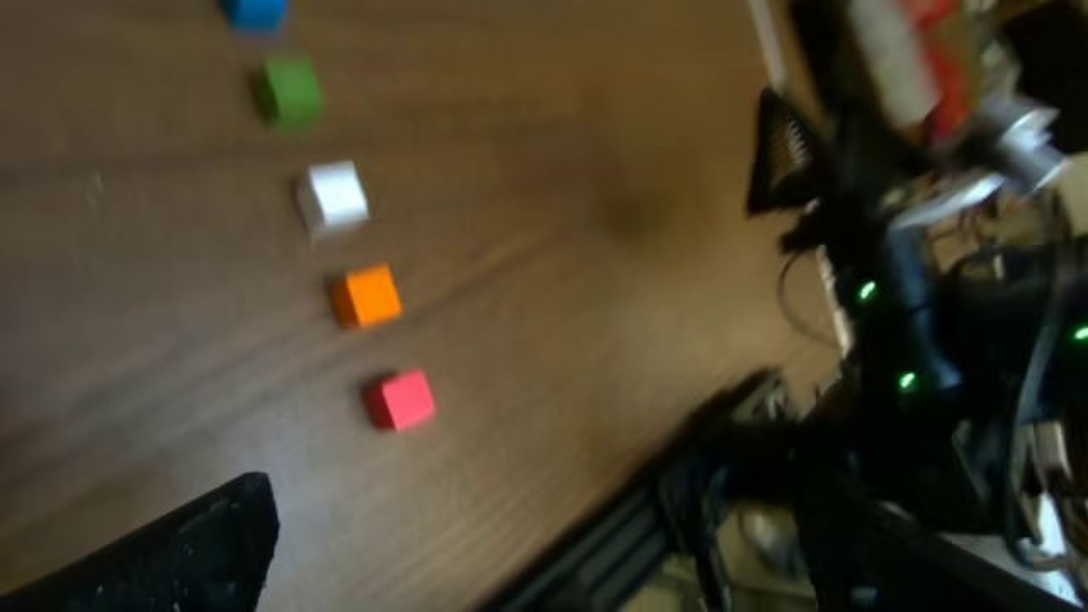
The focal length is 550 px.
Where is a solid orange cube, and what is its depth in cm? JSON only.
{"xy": [364, 294], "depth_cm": 31.5}
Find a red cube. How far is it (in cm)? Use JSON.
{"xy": [398, 398], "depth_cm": 31.6}
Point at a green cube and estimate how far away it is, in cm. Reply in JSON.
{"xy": [289, 90], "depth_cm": 30.6}
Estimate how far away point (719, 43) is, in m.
0.714
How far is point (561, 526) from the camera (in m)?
0.389
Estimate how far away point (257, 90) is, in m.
0.318
